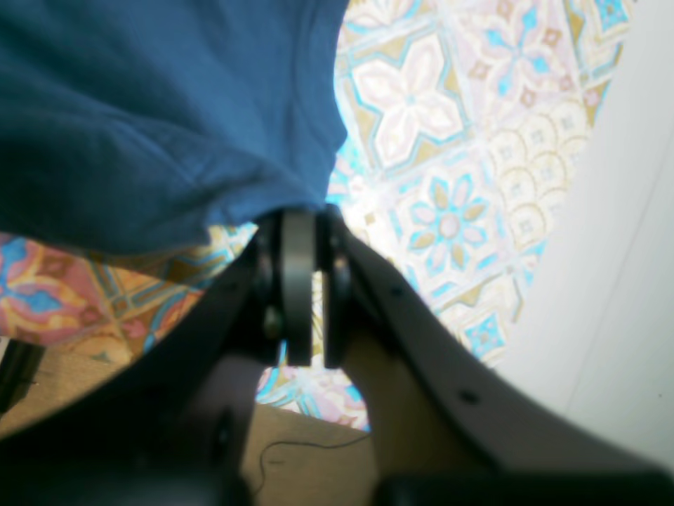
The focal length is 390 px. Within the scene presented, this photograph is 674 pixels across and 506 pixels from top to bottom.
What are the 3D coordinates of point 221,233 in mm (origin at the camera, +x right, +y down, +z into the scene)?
(-71, -12, 230)

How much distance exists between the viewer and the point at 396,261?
10.47 inches

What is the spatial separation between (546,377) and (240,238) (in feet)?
0.865

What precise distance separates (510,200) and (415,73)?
114 millimetres

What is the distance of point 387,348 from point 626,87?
35.4 centimetres

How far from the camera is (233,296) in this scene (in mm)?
81

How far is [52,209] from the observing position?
172 mm

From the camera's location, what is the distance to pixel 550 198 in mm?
302

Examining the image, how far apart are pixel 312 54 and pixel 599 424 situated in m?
0.371

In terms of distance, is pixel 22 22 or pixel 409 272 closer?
pixel 22 22

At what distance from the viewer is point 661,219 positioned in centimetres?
34.0

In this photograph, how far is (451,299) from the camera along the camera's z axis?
0.283 meters

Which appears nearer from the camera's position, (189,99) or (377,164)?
(189,99)

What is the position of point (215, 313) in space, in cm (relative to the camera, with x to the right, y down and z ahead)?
(-2.4, 1.2, 7.5)

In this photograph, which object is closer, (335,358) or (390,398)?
(390,398)

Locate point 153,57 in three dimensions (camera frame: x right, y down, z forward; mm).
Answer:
(-87, -92, 176)

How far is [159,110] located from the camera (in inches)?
7.02

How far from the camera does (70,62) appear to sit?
0.169m

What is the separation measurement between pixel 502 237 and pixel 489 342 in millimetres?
79

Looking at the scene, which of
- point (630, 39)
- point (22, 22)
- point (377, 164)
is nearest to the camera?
point (22, 22)

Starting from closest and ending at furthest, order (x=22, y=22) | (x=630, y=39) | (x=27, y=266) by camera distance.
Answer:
1. (x=22, y=22)
2. (x=27, y=266)
3. (x=630, y=39)

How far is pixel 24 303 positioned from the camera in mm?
200

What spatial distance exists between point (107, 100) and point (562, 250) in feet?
1.054
